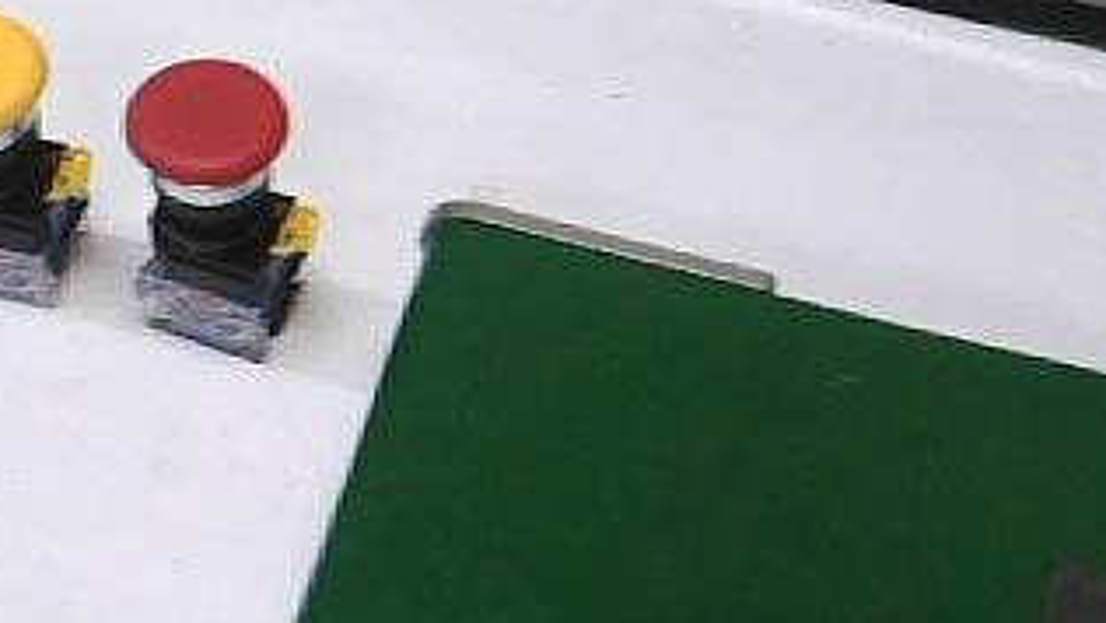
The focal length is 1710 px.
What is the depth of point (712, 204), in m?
0.487
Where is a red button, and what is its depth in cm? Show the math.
Location: (211, 120)
Opposite edges: (127, 122), (288, 122)
Size in pixels = 288 - 127 = 161 px
Actual size ≈ 3.7 cm
Depth = focal length * actual size / size in pixels = 1710 * 3.7 / 161 = 39.3 cm
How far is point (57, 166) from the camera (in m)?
0.438
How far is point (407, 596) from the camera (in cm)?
33.3
